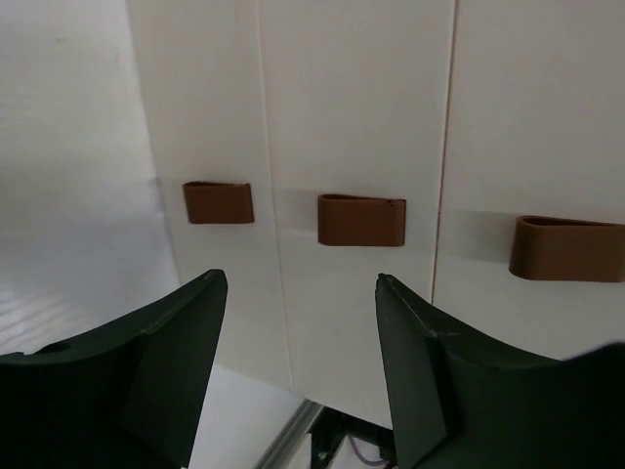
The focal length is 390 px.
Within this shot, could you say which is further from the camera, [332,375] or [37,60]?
[332,375]

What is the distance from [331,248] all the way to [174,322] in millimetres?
95

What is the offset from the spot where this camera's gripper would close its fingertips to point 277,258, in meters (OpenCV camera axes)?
(-0.011, -0.006, 0.045)

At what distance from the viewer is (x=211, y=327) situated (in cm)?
12.9

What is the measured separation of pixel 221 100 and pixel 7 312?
0.126m

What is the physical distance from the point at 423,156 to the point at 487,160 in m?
0.023

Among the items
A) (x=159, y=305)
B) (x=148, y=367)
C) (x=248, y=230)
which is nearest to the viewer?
(x=148, y=367)

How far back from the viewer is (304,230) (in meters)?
0.181

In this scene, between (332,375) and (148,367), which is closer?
(148,367)

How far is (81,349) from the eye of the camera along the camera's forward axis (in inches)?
2.88

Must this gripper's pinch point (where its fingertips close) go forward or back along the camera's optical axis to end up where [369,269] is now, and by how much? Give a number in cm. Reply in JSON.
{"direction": "forward", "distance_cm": 2.3}

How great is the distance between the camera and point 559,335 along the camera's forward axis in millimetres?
146

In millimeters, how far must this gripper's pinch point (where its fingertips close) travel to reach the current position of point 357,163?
54

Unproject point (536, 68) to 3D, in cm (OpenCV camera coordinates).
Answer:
(7.1, -5.3, 12.0)

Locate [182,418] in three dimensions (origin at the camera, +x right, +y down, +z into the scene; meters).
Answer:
(-0.035, 0.048, 0.102)

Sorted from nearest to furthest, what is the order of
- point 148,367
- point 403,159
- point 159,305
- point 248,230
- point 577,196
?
point 148,367 → point 159,305 → point 577,196 → point 403,159 → point 248,230

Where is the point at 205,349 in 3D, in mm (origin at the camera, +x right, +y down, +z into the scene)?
(-34, 35, 122)

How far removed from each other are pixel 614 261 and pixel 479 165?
2.13 inches

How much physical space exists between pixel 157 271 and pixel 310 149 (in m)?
0.118

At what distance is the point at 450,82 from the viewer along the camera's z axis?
0.132m

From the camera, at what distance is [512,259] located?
139 mm

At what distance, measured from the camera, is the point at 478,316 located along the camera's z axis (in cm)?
15.8

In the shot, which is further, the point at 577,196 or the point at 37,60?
the point at 37,60

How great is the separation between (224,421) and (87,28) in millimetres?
269

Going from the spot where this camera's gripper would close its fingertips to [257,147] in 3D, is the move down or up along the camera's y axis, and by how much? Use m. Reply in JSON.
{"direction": "up", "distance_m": 0.058}

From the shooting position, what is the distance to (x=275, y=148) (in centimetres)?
17.2

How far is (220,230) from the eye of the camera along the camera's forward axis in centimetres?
20.5
